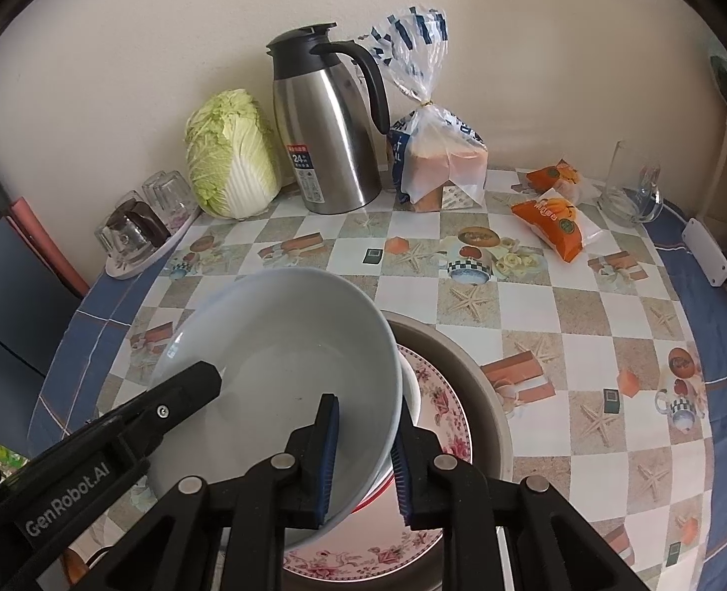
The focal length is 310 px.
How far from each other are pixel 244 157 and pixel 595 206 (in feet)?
1.772

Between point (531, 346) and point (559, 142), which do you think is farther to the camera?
point (559, 142)

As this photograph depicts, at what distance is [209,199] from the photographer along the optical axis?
16.52 inches

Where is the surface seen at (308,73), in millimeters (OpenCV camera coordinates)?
(-65, -275, 300)

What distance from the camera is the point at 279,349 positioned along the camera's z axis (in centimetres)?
14.6

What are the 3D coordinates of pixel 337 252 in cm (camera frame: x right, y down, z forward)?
(-3.3, -5.5, 38.5)

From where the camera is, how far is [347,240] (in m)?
0.397

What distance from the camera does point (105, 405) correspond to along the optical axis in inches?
11.77

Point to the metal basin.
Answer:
[481, 370]

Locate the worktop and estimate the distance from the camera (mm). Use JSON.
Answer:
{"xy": [575, 320], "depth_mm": 266}

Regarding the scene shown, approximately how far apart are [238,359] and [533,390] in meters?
0.241

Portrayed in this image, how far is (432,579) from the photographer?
118 mm

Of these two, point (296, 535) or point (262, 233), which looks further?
point (262, 233)

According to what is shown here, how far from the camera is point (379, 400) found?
0.327 feet

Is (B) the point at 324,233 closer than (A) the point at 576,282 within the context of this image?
No

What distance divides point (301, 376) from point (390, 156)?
14.09 inches

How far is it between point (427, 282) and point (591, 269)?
21.6 cm

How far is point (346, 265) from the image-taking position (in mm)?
367

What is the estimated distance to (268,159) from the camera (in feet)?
1.381

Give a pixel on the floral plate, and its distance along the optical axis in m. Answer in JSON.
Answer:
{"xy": [444, 405], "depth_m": 0.197}
